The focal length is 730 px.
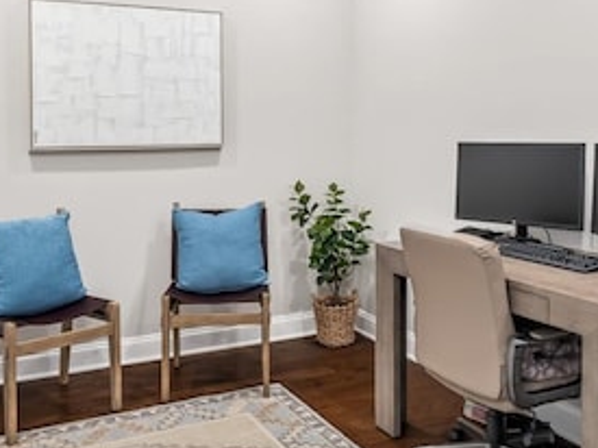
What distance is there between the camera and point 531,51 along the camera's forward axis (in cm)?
309

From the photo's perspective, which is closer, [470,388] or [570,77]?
[470,388]

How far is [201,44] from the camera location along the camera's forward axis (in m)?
4.00

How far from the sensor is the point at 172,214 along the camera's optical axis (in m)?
3.83

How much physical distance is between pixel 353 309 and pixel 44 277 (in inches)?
69.5

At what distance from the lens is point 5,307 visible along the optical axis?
316 cm

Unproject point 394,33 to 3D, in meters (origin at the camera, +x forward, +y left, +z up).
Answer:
(4.03, -0.54, 1.08)

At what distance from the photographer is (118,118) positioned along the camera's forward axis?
3845 millimetres

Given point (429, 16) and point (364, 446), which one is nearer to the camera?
point (364, 446)

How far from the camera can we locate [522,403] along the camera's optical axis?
2357 mm

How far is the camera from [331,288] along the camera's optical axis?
4443 millimetres

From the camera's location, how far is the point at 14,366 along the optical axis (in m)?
3.02

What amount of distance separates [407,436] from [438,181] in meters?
1.30

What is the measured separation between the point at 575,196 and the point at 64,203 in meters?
2.48

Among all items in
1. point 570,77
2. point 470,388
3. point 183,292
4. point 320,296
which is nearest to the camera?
point 470,388

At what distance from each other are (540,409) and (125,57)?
2.63m

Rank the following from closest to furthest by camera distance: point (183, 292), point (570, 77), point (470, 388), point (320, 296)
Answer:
point (470, 388) < point (570, 77) < point (183, 292) < point (320, 296)

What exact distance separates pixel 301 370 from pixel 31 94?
195 cm

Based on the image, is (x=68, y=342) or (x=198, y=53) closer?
(x=68, y=342)

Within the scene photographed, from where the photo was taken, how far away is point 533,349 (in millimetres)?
2393

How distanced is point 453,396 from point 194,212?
1.54m

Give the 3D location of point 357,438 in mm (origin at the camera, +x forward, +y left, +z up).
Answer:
(3065, -239, -846)

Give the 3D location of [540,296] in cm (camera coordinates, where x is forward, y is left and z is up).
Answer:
(227, -74, -22)
